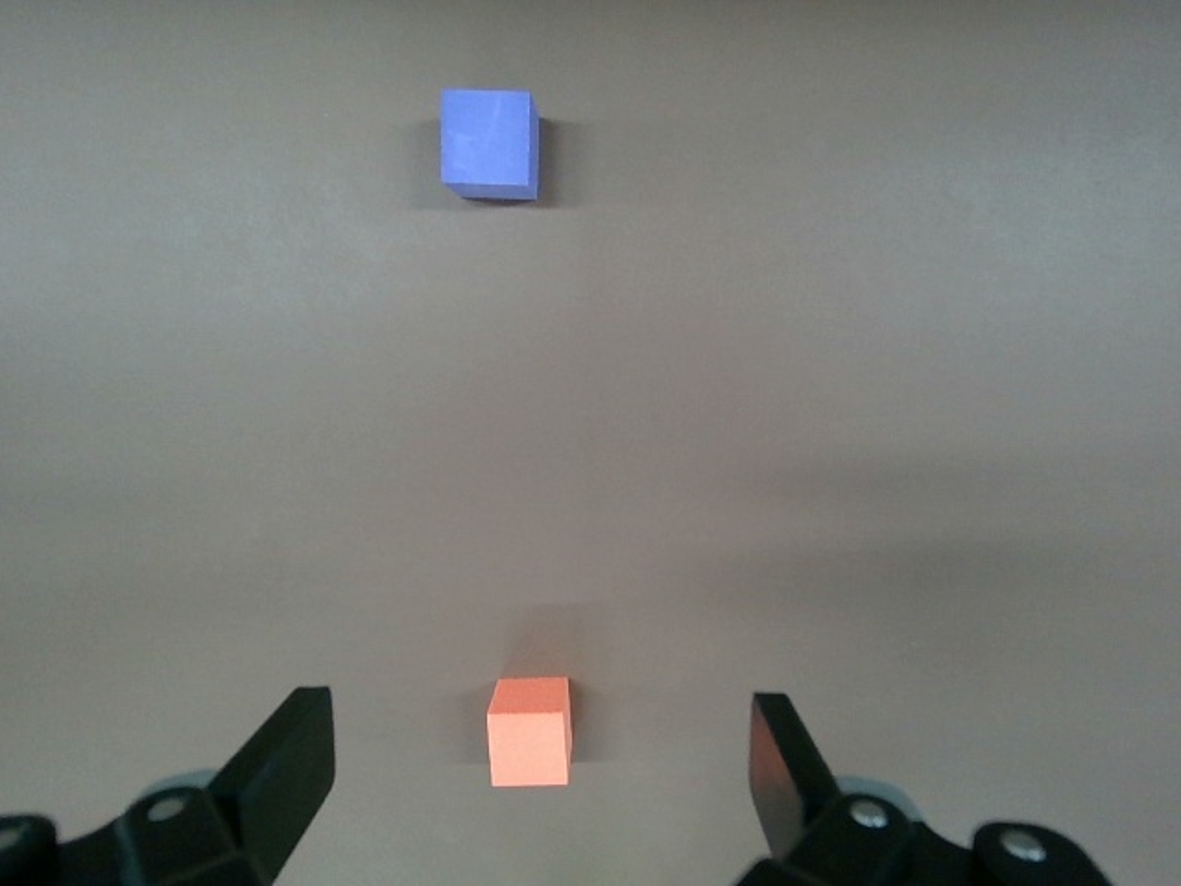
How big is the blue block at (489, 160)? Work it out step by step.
True size ≈ 6.9 cm
Edge pixels: (489, 91), (489, 198)
Apparent size = 198 - 91 = 107 px
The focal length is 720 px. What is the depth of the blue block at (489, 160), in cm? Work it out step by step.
Distance from the camera = focal length · true size / apparent size = 720 · 6.9 / 107 = 46.4 cm
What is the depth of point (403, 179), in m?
0.539
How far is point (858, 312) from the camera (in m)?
0.551
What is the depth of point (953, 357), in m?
0.556
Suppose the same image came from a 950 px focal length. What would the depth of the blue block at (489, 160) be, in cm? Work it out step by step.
Distance from the camera = focal length · true size / apparent size = 950 · 6.9 / 107 = 61.3 cm
